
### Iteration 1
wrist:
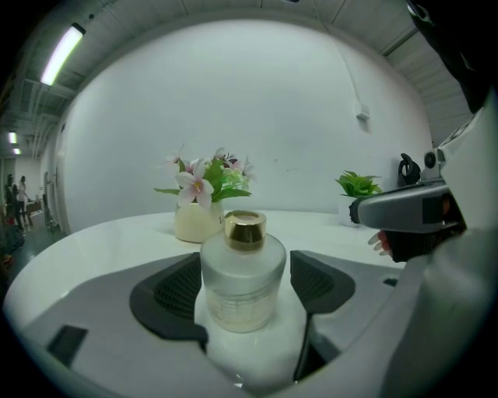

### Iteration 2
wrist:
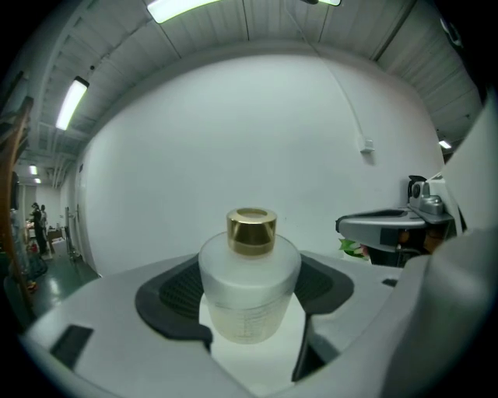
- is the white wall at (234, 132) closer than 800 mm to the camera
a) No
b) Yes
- b
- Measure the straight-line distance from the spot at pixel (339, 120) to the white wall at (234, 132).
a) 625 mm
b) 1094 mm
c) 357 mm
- a
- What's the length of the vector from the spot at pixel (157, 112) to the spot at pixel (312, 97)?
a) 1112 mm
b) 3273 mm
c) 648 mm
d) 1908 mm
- a
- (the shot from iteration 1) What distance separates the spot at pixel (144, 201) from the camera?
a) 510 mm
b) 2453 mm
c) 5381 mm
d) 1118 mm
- a
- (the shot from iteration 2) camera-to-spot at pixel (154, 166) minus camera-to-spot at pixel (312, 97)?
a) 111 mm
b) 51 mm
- a
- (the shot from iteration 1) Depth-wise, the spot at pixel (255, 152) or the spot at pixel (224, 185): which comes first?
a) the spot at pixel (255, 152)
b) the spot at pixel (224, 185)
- b
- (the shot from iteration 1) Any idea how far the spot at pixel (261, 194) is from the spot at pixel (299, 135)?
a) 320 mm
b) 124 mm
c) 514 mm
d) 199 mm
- a
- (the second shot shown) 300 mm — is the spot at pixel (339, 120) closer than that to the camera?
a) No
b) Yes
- a
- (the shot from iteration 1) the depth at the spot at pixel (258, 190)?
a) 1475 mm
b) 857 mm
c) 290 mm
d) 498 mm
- d
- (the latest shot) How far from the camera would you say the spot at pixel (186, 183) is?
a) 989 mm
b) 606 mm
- b
